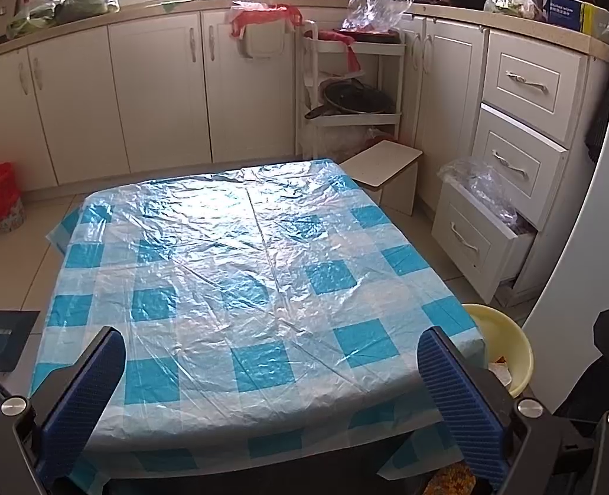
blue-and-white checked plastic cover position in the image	(248,282)
